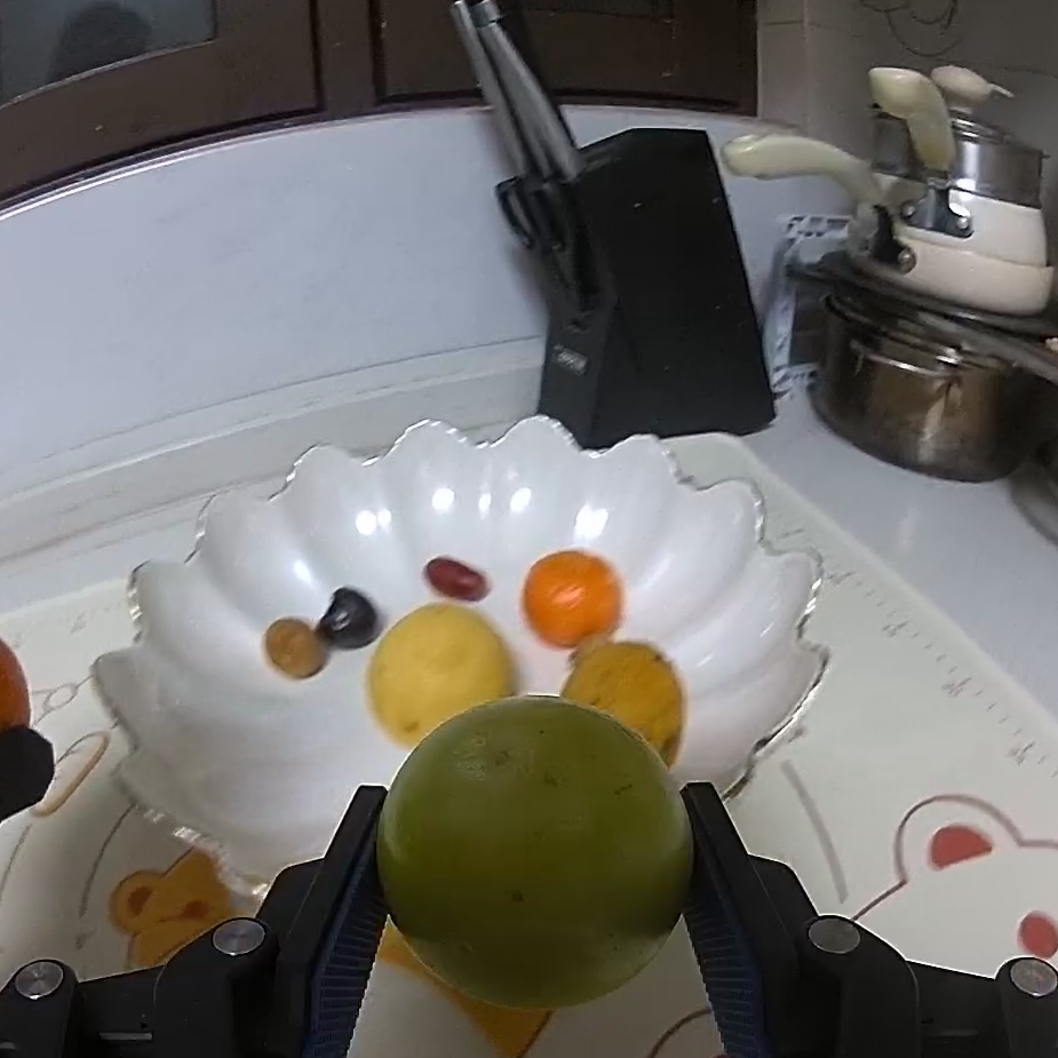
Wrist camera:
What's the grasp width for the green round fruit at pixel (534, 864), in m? 0.044 meters.
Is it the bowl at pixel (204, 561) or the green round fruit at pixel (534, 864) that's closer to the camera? The green round fruit.
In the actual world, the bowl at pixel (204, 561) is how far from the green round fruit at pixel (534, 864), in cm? 27.9 centimeters.
